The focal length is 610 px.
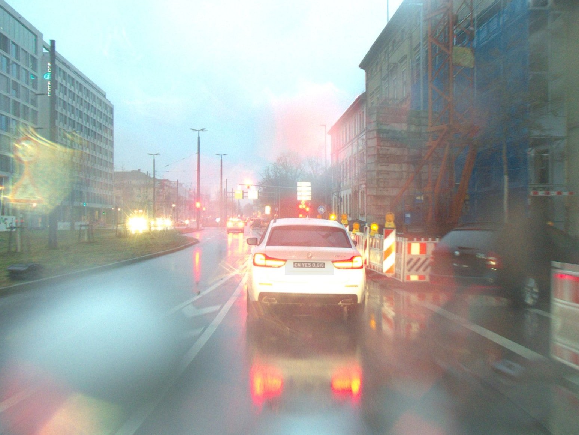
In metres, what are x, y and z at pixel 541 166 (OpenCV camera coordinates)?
(8.00, -1.55, 19.06)

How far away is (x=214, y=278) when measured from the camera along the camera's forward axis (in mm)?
8199

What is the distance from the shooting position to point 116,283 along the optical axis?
1347 cm

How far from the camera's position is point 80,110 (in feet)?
42.7

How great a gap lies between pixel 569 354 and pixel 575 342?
163 millimetres

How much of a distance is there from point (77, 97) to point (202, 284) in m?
6.79

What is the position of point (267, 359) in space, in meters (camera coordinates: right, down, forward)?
(-0.29, 1.80, 8.07)

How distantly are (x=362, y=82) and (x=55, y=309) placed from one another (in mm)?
8351

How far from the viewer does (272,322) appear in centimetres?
816

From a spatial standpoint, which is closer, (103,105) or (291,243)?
(291,243)

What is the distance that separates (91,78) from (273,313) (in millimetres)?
7512

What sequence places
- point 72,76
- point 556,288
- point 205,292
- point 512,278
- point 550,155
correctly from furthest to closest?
point 550,155 > point 72,76 > point 512,278 > point 205,292 > point 556,288

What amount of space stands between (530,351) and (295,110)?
2766 inches

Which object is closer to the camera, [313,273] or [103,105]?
[313,273]

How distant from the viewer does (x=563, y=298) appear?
611 cm

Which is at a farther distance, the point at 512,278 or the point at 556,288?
the point at 512,278

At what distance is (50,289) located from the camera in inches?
504

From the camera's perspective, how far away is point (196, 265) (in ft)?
26.7

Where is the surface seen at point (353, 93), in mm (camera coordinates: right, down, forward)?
(1524, -2800, 14318)

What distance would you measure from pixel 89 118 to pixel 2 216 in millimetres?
2650

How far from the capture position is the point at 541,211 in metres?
19.1

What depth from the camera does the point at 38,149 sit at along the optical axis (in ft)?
41.8

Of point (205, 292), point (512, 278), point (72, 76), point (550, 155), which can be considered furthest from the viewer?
point (550, 155)
